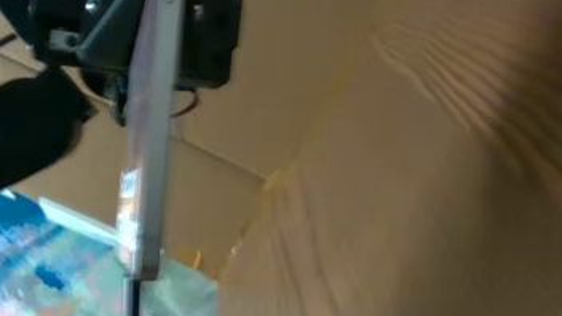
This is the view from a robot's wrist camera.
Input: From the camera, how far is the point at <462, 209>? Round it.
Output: 15 inches from the camera.
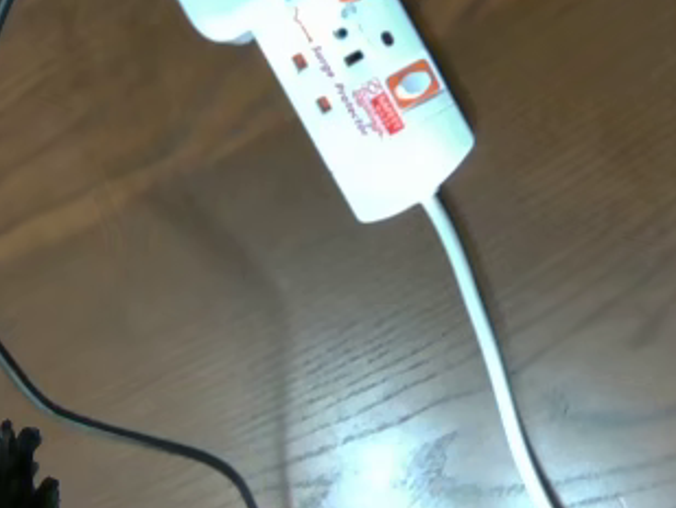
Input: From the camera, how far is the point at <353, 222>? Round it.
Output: 14 inches from the camera.
